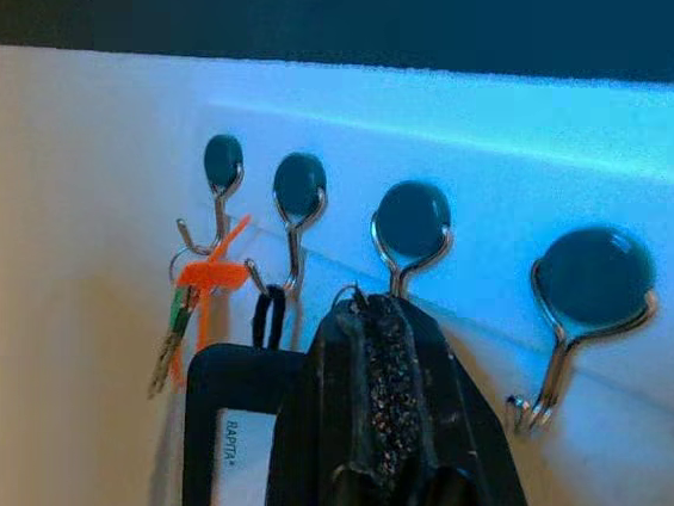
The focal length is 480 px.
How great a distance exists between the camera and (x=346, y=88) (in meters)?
0.136

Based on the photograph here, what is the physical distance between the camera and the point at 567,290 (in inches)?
3.50

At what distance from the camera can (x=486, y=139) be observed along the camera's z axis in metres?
0.107

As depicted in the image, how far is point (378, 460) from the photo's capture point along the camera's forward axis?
69 millimetres

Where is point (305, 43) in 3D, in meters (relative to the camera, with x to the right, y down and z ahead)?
(-0.010, -0.064, 0.148)

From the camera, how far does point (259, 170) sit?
0.159 m

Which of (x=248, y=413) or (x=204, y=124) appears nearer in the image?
(x=248, y=413)

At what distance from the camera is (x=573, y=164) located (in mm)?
94

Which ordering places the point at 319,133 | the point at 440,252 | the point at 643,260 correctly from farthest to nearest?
the point at 319,133 → the point at 440,252 → the point at 643,260

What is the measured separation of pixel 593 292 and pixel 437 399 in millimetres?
36

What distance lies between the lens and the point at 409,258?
114 mm

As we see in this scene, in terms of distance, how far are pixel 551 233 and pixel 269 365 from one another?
6.9cm

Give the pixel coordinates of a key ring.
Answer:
[347,292]

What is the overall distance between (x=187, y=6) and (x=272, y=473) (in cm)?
19.0

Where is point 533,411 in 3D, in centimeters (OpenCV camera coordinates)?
(3.9, 3.1, 9.6)

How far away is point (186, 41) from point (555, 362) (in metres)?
0.181

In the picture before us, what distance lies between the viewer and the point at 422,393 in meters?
0.075

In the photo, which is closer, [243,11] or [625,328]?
[625,328]
